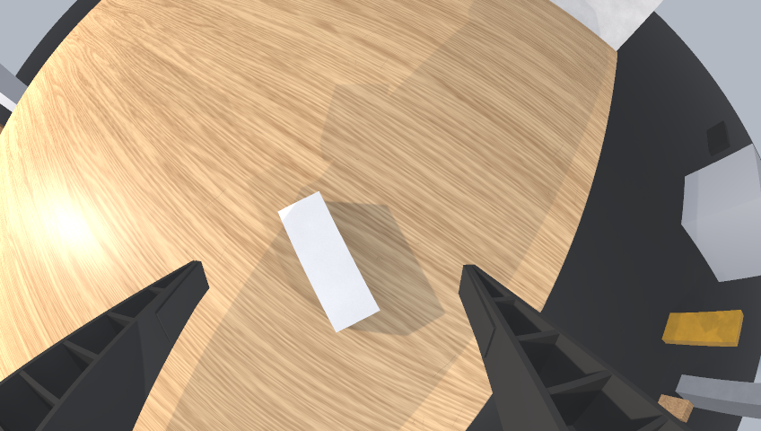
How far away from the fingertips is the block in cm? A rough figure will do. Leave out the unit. 7
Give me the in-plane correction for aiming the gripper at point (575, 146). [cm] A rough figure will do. 21 right and 3 up
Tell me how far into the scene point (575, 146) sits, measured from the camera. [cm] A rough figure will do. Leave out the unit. 24
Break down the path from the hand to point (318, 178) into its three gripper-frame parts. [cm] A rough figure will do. 2 left, 1 up and 12 forward
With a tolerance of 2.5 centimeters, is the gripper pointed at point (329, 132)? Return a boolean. false
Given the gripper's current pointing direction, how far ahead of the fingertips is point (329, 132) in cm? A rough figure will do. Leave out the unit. 14
